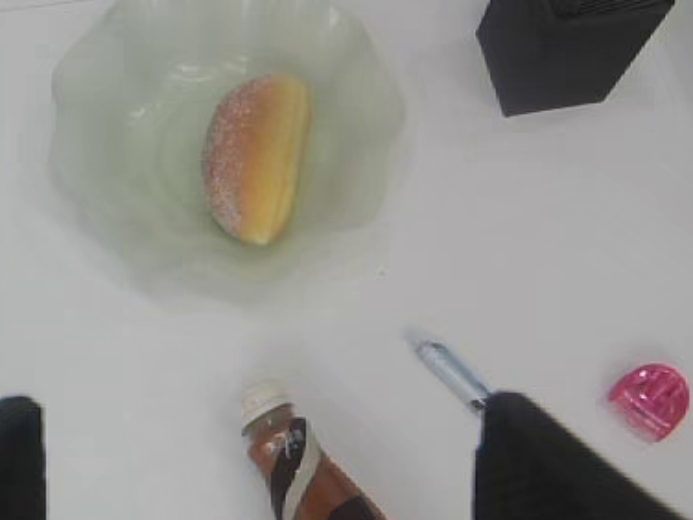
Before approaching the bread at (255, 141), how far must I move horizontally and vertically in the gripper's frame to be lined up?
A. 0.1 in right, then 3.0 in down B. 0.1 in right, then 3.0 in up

A

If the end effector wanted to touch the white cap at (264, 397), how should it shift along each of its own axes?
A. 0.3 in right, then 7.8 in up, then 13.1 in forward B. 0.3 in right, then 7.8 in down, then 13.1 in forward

B

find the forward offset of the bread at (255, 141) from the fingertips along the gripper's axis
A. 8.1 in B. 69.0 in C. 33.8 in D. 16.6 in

D

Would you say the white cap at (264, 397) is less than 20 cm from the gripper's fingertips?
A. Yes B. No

B

